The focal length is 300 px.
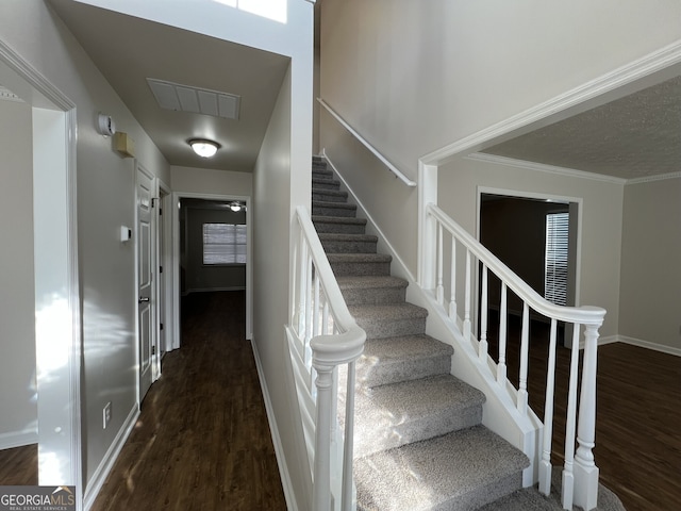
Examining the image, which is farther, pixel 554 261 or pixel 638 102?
pixel 554 261

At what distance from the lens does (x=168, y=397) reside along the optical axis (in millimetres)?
2795

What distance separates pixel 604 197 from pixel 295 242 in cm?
467

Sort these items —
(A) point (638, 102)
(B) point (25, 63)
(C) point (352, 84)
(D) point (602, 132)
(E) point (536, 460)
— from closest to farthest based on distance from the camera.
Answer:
(B) point (25, 63)
(E) point (536, 460)
(A) point (638, 102)
(D) point (602, 132)
(C) point (352, 84)

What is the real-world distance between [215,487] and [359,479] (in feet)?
3.37

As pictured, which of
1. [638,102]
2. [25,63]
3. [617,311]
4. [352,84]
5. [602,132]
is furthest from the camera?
[617,311]

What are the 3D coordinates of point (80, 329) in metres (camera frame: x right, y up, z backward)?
(-1.35, -0.38, -1.56)

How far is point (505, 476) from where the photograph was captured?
1.42m

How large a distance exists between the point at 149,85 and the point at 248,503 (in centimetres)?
267

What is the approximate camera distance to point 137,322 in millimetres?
2549

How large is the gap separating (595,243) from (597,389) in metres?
2.08

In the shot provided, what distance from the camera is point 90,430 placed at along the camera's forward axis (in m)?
1.68

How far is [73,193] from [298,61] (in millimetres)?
1371

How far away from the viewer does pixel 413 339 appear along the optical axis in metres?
2.12

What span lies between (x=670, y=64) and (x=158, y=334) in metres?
4.12

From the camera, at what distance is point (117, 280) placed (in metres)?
2.12

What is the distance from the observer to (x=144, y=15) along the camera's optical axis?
4.70 feet

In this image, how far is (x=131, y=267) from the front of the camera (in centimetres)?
241

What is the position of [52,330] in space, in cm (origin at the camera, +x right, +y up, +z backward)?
(-138, -36, -144)

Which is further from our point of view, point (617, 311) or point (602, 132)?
point (617, 311)

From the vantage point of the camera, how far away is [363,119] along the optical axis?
3367mm

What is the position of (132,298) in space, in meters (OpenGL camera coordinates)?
(-1.68, -0.35, -2.43)

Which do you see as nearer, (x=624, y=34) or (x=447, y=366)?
(x=624, y=34)
